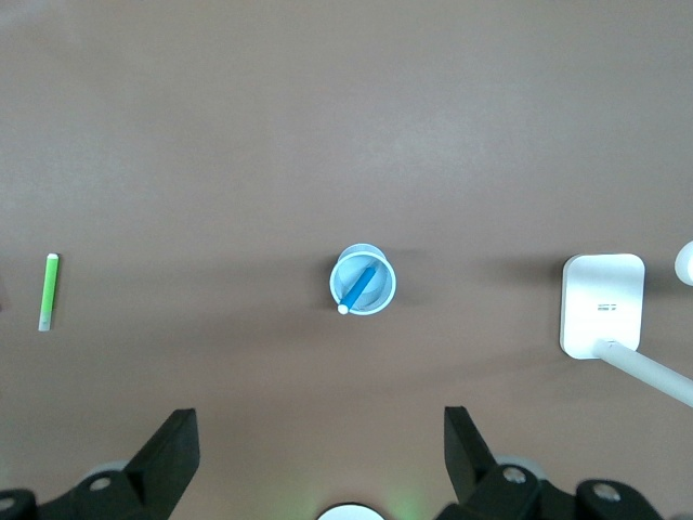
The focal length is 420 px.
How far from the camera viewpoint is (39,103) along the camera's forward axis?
25.42 inches

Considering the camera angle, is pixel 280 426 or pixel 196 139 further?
pixel 280 426

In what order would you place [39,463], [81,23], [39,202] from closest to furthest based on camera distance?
[81,23], [39,202], [39,463]

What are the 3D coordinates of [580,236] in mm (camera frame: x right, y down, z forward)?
(364, -39, 654)

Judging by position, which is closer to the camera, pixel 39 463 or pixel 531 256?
pixel 531 256

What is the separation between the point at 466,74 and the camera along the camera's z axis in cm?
62.2

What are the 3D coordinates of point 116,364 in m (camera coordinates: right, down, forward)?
(-0.397, 0.175, 0.710)

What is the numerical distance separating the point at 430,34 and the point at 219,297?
0.521 metres

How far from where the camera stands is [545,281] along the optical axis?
66.7 centimetres

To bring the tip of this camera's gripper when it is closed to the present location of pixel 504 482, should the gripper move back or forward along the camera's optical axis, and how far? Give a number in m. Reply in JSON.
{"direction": "back", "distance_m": 0.063}

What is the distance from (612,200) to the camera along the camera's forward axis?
644mm

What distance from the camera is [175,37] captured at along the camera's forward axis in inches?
24.60

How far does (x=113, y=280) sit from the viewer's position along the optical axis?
0.686 metres

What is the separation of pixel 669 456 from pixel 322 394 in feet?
1.973

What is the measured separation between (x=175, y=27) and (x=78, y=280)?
1.411ft

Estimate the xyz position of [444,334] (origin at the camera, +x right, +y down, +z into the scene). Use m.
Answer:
(0.156, 0.119, 0.686)

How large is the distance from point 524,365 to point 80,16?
0.882m

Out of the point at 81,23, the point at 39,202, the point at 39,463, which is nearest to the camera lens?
the point at 81,23

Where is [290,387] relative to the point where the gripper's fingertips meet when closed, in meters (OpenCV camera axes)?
(-0.088, 0.152, 0.543)

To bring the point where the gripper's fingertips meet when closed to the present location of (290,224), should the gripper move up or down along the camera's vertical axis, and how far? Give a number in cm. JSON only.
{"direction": "up", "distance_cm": 11.8}

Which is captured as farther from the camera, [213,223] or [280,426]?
[280,426]

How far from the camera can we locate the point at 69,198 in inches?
26.27

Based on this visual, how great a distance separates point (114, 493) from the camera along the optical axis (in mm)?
99

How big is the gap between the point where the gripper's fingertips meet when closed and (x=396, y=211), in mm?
519

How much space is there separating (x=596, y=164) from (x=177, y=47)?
0.661m

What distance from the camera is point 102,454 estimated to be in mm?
738

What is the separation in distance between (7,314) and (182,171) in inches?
15.48
